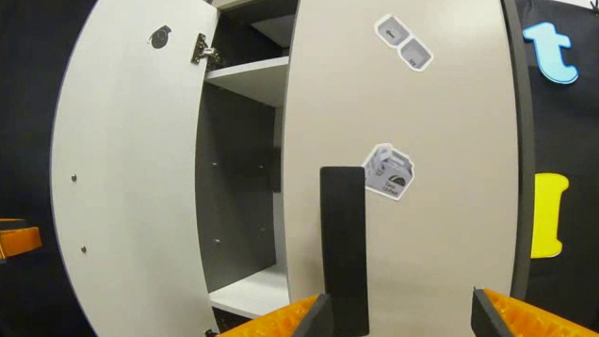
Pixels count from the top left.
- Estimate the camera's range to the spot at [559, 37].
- 26.6 in.
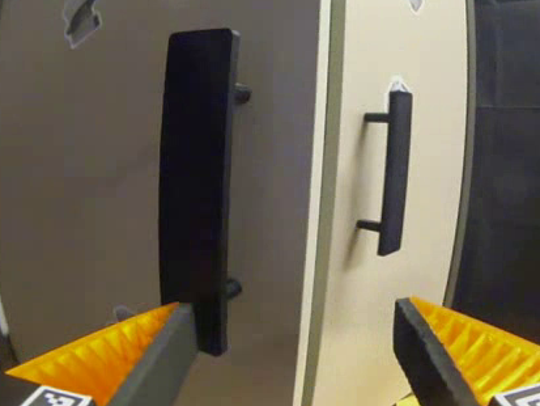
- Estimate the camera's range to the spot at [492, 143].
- 44.1 in.
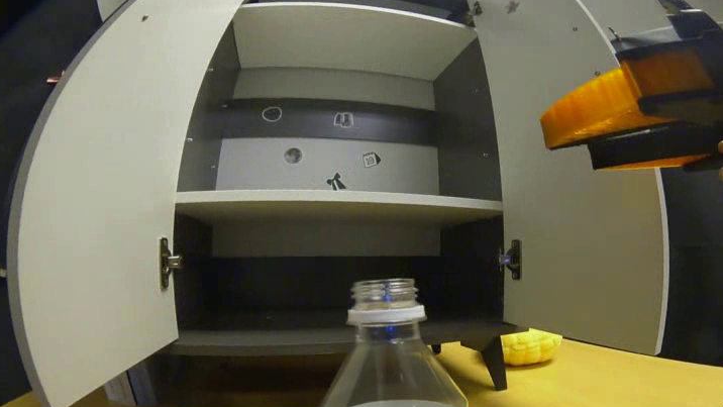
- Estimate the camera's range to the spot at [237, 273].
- 24.1 in.
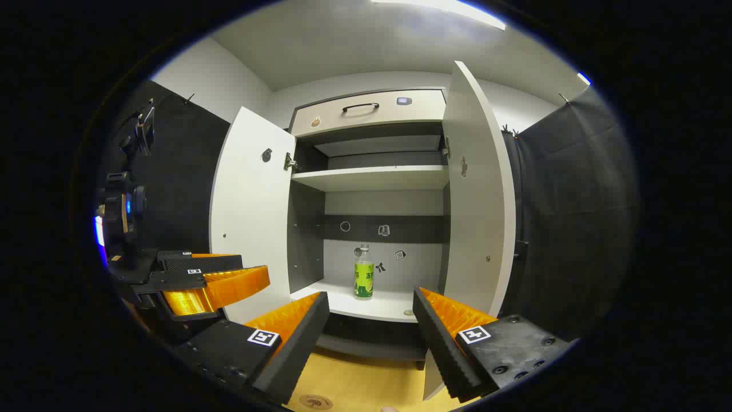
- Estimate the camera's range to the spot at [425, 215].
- 26.3 in.
